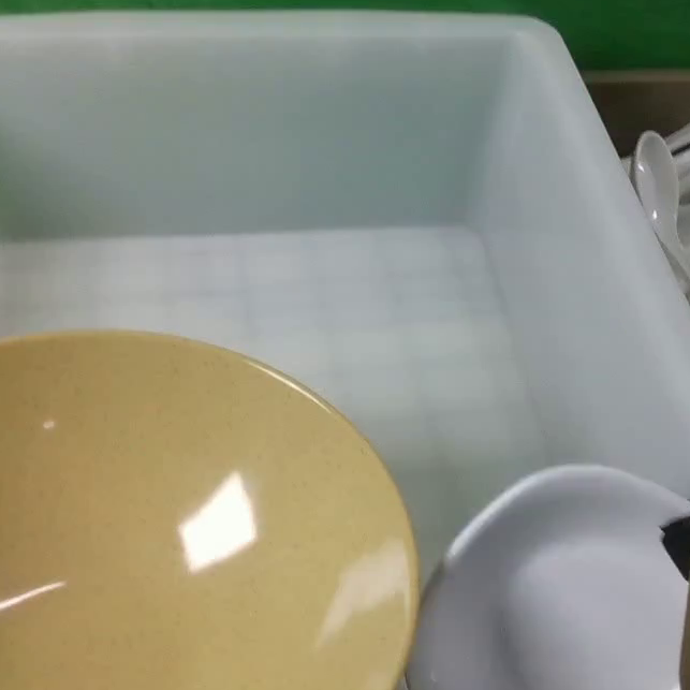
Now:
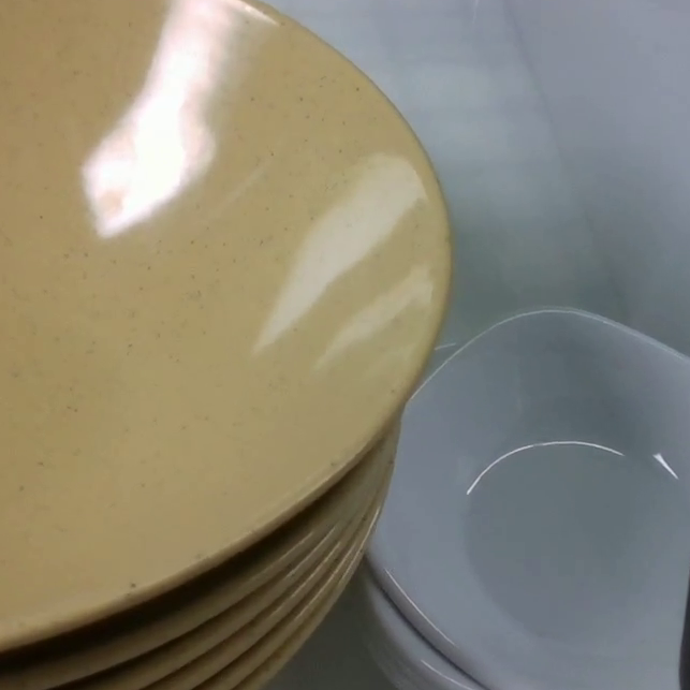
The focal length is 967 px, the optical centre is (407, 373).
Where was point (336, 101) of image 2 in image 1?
[349, 457]
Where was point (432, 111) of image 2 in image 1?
[430, 360]
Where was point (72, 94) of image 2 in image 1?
[167, 436]
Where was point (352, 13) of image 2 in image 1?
[366, 273]
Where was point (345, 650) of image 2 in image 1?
out of view
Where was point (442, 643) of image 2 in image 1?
out of view
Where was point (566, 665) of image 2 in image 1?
out of view
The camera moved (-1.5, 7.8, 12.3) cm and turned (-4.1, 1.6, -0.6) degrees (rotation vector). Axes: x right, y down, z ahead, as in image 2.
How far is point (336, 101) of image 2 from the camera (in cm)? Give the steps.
Same point in image 1: (349, 457)
Lens distortion: small
Without the rotation = (349, 457) rotated by (4.1, -1.6, 0.6) degrees = (322, 387)
Parallax in y = 387 − 101 = 286 px
Pixels from centre = 387 − 373 = 14 px
Depth = (focal length × move down − pixels from centre × move ahead) ÷ parallax = (967 × 7.8 − 14 × 12.3) ÷ 286 = (7542.6 − 172.2) ÷ 286 = 7370.4 ÷ 286 = 25.8 cm
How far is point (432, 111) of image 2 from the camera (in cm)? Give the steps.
Same point in image 1: (430, 360)
Lens distortion: small
Without the rotation = (430, 360) rotated by (4.1, -1.6, 0.6) degrees = (404, 291)
Parallax in y = 291 − 111 = 180 px
Pixels from centre = 291 − 373 = -82 px
Depth = (focal length × move down − pixels from centre × move ahead) ÷ parallax = (967 × 7.8 − (-82) × 12.3) ÷ 180 = (7542.6 − (-1008.6)) ÷ 180 = 8551.2 ÷ 180 = 47.5 cm
